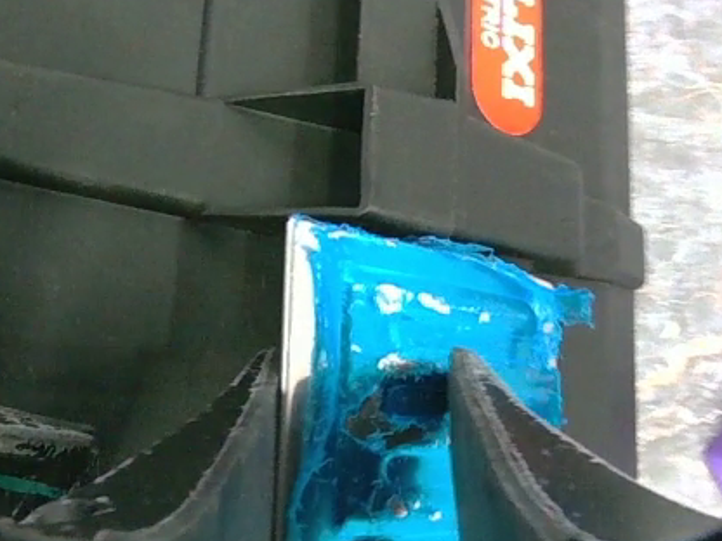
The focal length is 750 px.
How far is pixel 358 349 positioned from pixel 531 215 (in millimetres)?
63

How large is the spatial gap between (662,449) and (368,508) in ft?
1.075

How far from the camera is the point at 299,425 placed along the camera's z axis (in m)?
0.117

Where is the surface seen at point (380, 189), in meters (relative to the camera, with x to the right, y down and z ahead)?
(0.004, -0.016, 0.152)

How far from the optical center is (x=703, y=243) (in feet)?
1.440

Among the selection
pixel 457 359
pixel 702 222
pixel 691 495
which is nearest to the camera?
pixel 457 359

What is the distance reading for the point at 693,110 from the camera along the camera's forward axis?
17.89 inches

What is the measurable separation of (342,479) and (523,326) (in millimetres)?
58

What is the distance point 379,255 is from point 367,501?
4.5 centimetres

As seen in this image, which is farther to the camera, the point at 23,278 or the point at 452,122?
the point at 452,122

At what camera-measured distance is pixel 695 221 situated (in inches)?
17.34

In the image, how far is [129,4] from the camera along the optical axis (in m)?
0.162

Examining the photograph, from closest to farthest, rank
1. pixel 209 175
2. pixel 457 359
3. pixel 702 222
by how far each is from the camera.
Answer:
pixel 457 359 < pixel 209 175 < pixel 702 222

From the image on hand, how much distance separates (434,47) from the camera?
0.173 m

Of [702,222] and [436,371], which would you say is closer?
[436,371]

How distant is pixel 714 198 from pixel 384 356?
0.376 m

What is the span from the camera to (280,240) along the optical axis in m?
0.165

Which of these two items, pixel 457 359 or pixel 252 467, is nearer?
pixel 252 467

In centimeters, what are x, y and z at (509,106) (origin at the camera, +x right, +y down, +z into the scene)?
(3.9, -4.3, 19.7)

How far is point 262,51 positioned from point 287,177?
3.1 centimetres

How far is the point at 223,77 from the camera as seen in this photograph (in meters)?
0.168

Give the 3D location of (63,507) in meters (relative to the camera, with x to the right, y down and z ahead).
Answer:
(-0.030, 0.024, 0.075)

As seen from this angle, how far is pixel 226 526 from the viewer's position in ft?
0.221
